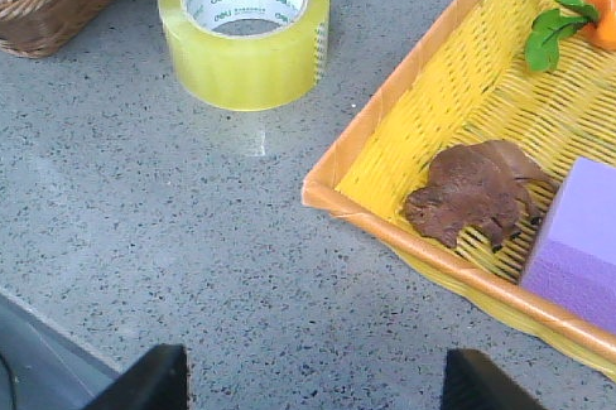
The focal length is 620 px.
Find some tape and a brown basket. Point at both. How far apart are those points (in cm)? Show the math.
Tape: pixel (258, 71), depth ~ 39.1 cm
Brown basket: pixel (22, 1), depth ~ 37.6 cm
Offset across the image ~ 14.4 cm
Depth offset = 39.1 - 37.6 = 1.5 cm
Straight-line distance = sqrt(offset across the image**2 + depth offset**2) = sqrt(14.4**2 + 1.5**2) = 14.5 cm
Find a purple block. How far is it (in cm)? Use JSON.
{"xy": [614, 252], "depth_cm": 27.4}
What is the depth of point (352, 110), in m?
0.418
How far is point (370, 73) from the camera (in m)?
0.436
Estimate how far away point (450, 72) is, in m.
0.361
